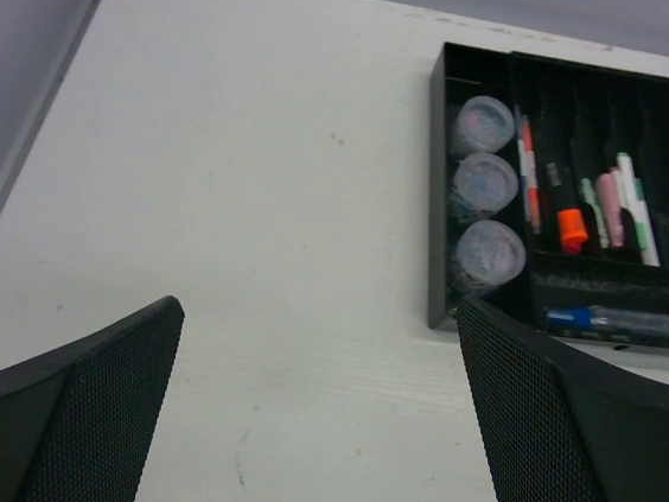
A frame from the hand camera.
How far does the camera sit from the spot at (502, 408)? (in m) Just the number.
0.111
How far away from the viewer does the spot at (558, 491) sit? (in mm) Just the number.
82
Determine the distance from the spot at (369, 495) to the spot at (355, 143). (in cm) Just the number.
34.5
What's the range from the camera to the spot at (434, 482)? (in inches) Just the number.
14.9
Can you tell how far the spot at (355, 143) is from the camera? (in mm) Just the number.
508
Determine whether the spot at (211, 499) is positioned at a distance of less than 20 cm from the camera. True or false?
false
